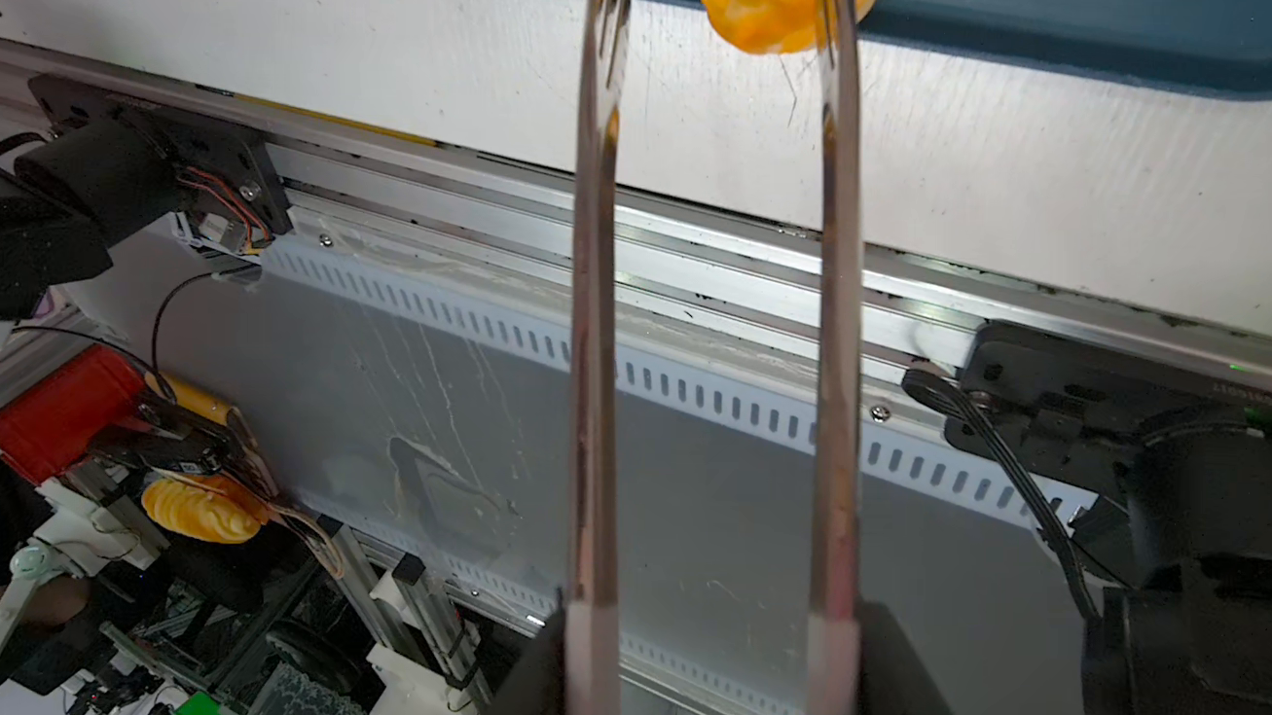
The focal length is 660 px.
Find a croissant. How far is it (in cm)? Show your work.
Location: (209, 511)
Endpoints: (145, 509), (269, 509)
Apparent size = 269 - 145 = 124 px
Actual size ≈ 13.3 cm
Depth = focal length * actual size / apparent size = 660 * 13.3 / 124 = 70.8 cm
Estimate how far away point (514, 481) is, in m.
0.519
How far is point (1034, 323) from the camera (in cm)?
27.8
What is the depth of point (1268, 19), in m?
0.184
